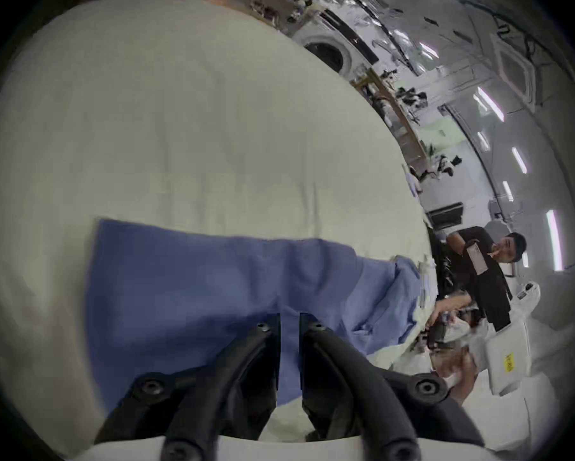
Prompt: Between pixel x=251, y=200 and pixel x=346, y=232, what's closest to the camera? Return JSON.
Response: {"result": "pixel x=251, y=200"}

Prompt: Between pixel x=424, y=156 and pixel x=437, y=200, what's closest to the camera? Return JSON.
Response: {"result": "pixel x=424, y=156"}

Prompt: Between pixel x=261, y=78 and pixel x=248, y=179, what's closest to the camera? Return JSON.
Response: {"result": "pixel x=248, y=179"}

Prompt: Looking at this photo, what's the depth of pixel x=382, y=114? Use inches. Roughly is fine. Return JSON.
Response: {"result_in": 127}

